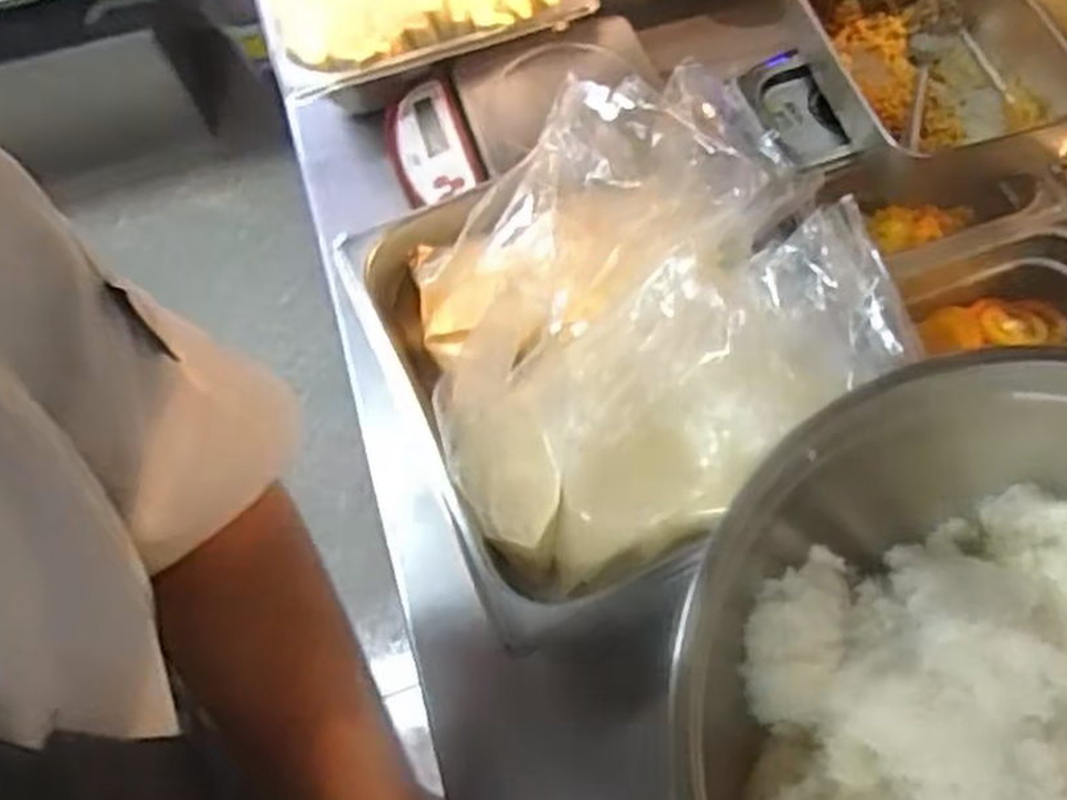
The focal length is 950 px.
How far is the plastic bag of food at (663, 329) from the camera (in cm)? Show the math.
Opposite edges: (471, 521), (849, 200)
Actual span ≈ 32.3 cm
Span in pixels = √((849 − 471)² + (521 − 200)²) = 496 px
Depth = focal length × actual span / span in pixels = 950 × 32.3 / 496 = 61.9 cm
